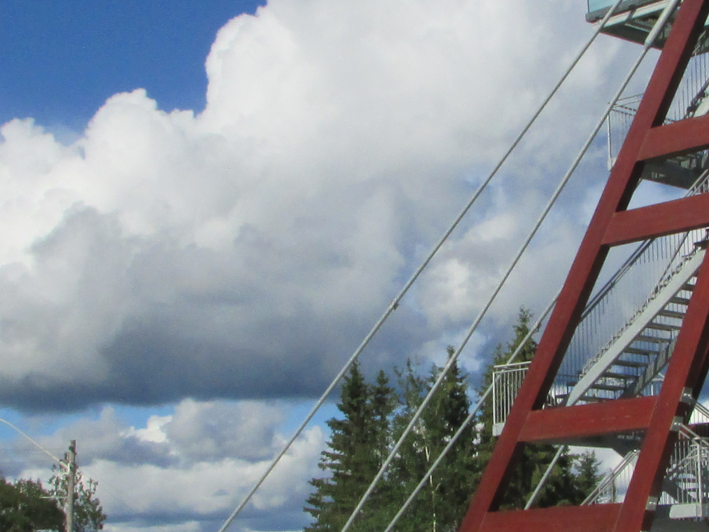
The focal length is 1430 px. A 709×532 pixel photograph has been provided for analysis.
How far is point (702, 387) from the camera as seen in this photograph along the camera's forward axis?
23811 millimetres

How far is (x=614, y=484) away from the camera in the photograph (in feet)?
73.2

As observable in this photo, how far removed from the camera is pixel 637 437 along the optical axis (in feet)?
76.9

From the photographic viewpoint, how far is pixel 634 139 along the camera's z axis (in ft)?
76.8

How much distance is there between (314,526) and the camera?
62.7m

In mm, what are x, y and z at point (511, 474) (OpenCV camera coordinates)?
(2664, 3523, 23912)

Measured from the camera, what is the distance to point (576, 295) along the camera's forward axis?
23.4m

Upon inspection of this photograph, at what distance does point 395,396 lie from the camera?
6212cm

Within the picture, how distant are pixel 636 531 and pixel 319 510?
43.4m

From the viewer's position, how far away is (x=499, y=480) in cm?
2356

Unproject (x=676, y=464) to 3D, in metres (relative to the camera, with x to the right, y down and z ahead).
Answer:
(5.02, 3.09, 21.85)

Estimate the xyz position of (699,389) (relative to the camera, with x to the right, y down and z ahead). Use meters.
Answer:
(5.71, 2.05, 23.14)

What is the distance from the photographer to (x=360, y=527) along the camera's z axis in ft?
187
